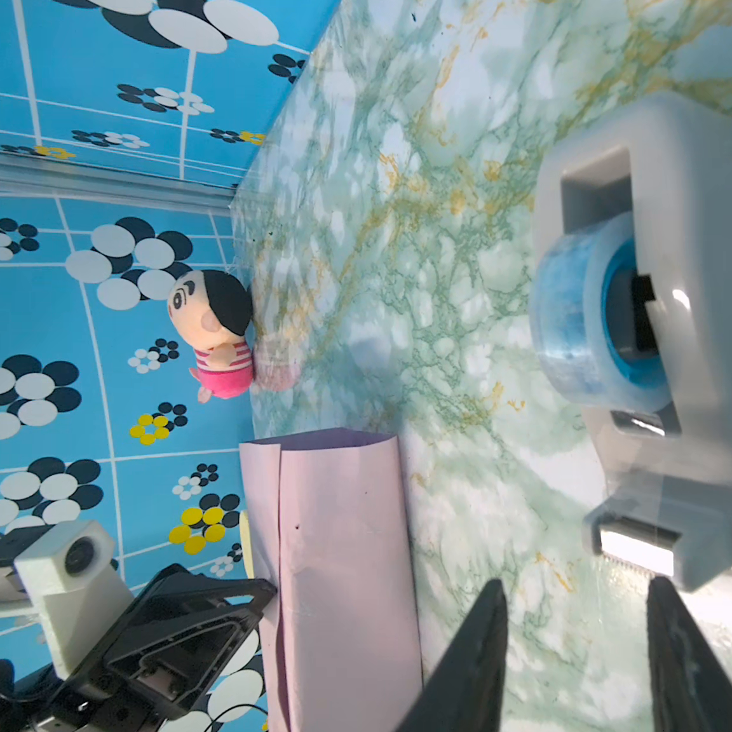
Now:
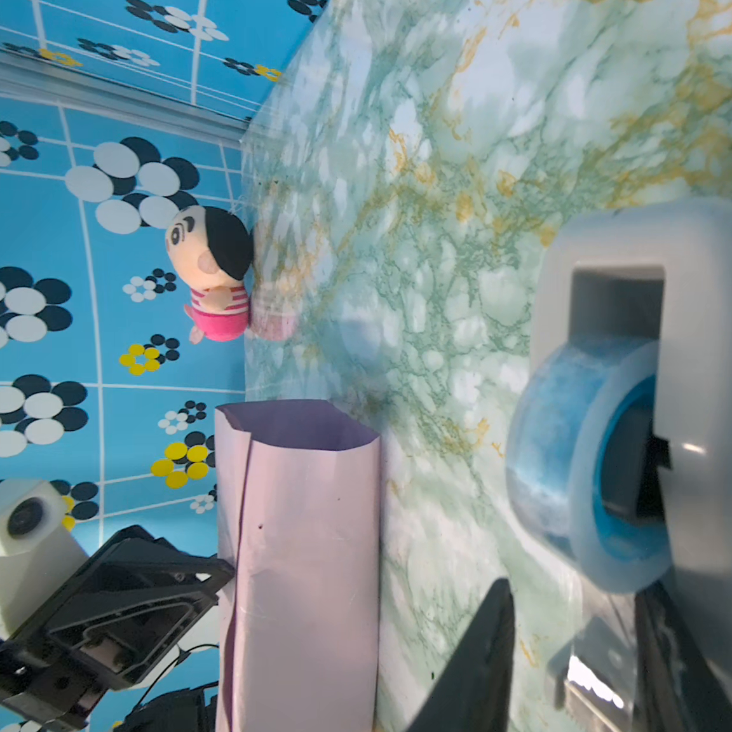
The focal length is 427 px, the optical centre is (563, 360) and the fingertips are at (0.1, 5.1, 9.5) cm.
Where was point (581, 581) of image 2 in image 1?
[606, 452]
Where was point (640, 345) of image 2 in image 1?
[618, 215]
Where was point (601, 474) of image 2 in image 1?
[607, 327]
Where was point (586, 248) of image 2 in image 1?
[569, 159]
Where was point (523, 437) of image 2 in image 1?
[542, 326]
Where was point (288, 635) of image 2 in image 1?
[334, 629]
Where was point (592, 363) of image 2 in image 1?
[583, 240]
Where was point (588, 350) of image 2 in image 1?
[579, 231]
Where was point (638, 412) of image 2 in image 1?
[623, 274]
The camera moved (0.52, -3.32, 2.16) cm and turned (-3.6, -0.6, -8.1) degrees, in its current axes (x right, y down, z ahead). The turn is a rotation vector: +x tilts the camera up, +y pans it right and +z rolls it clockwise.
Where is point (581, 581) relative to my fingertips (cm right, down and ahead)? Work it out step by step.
Same point in image 1: (606, 452)
Lens distortion: small
Corrected for the turn = (606, 452) rotated by (3.6, 0.6, 8.1) degrees = (599, 430)
Disparity in y = 430 - 581 = -151 px
Pixels from centre = 430 - 360 = 70 px
Depth = (focal length * move down - pixels from centre * move ahead) / disparity = (427 * (-3.32) - 70 * 2.16) / (-151) = (-1417.64 - 151.2) / (-151) = -1568.84 / (-151) = 10.4 cm
Right of the camera: about 0.4 cm
Down from the camera: about 5.0 cm
From the fingertips = (right, down, depth) - fingertips = (0.4, 5.0, 10.4) - (0.1, 5.1, 9.5) = (0.3, -0.1, 0.9) cm
Is that point where the fingertips would close? maybe
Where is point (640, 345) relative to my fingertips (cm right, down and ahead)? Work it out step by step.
Same point in image 1: (618, 215)
Lens distortion: small, but non-square pixels can throw off triangulation
Estimated depth: about 7.6 cm
Right of the camera = (x - centre x) * depth / focal length = (640 - 563) * 7.6 / 427 = 1.4 cm
Down from the camera = (y - centre y) * depth / focal length = (345 - 360) * 7.6 / 427 = -0.3 cm
From the fingertips = (right, down, depth) - fingertips = (1.4, -0.3, 7.6) - (0.1, 5.1, 9.5) = (1.3, -5.4, -1.9) cm
Is that point where the fingertips would close? no
